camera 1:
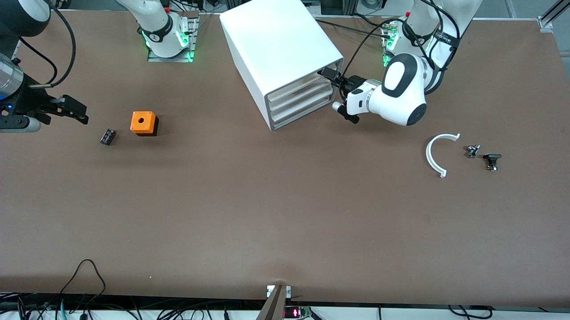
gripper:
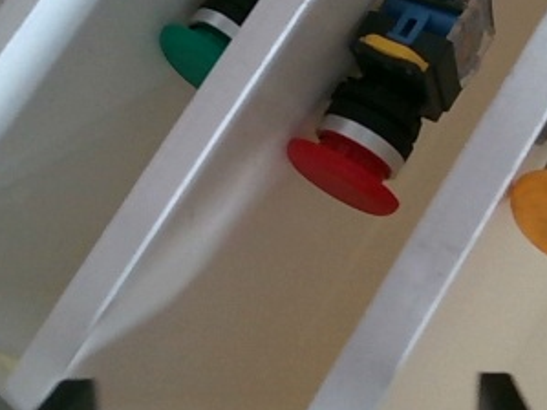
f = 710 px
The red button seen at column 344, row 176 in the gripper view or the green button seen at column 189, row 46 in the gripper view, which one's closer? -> red button
